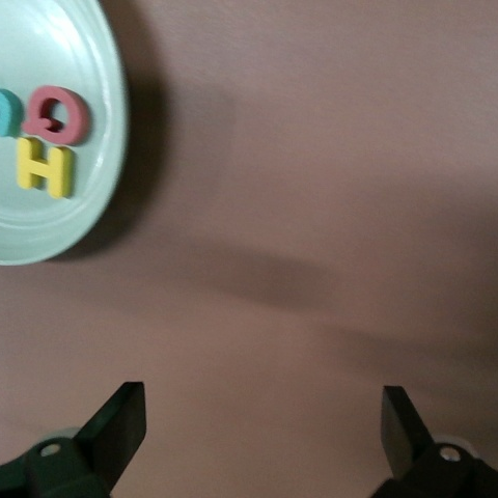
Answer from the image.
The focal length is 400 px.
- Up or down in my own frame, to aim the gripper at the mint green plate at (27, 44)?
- Up
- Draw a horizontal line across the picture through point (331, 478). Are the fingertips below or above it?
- Above
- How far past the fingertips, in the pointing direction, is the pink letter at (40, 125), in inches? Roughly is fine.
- 3 inches
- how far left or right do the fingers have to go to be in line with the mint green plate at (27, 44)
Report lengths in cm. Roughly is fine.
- 14 centimetres to the left
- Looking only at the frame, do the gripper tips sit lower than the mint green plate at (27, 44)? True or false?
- True
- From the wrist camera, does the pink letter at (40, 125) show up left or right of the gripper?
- Left
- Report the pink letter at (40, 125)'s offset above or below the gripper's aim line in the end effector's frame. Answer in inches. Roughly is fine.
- 5 inches up
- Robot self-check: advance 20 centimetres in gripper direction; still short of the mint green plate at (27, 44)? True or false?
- False
